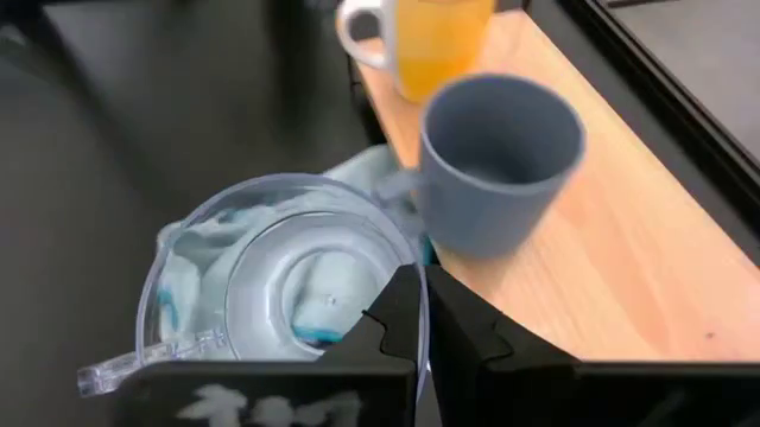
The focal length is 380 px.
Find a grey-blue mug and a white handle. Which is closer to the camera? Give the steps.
Grey-blue mug: at (502, 147), depth: about 25.0 cm
White handle: at (378, 61), depth: about 31.4 cm
Depths: 25.0 < 31.4
Answer: grey-blue mug
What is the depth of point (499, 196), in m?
0.18
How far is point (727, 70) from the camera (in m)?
1.74
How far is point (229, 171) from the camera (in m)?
0.35
